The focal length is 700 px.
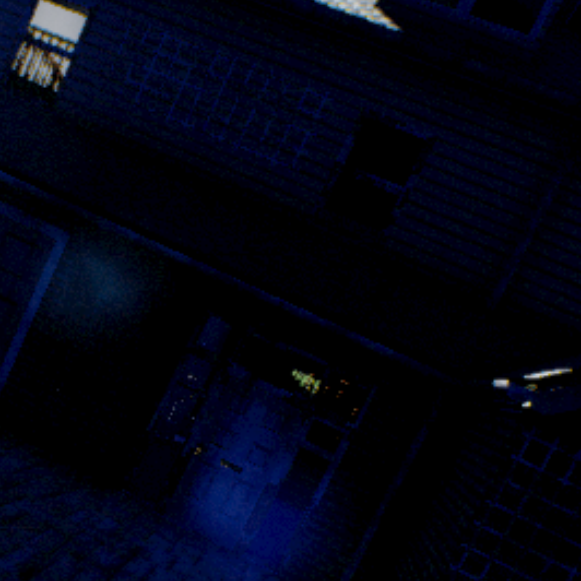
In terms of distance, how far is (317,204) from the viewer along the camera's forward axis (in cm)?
966

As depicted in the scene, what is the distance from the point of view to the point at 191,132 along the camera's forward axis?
990cm

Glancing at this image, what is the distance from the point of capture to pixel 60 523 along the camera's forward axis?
7.20 m

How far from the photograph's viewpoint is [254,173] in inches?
385

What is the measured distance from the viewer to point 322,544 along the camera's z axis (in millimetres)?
9114

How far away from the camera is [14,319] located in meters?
9.79

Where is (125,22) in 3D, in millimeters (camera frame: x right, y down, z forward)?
(-2383, -3690, 10145)

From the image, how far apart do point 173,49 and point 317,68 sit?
2.00m

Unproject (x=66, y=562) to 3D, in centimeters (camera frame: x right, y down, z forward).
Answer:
(-219, 267, 632)

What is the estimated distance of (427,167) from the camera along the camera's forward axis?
9651 mm

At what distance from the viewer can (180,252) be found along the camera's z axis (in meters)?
8.49

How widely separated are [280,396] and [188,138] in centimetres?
375

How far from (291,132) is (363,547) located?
5.53 metres

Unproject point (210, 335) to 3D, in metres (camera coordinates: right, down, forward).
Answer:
(-2.03, 1.15, 17.16)

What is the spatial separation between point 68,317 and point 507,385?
609 cm

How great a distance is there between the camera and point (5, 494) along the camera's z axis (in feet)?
23.6
